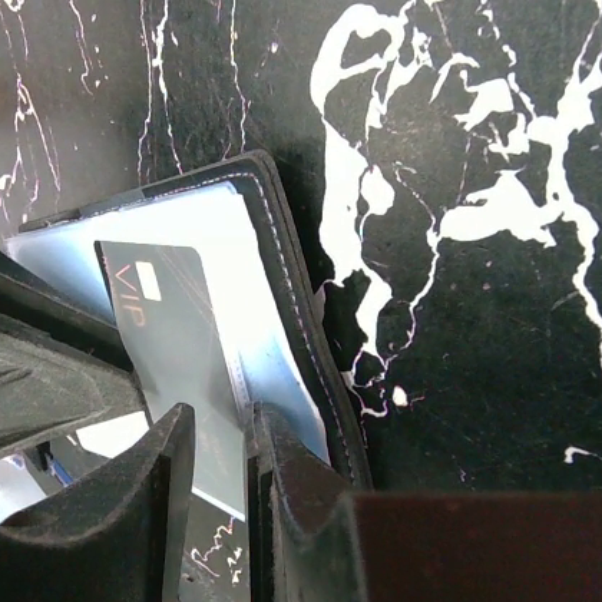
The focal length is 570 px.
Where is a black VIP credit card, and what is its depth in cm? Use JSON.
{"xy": [159, 294], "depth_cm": 15.6}
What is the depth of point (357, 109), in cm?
10.2
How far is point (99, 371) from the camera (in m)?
0.176
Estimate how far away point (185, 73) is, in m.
0.133
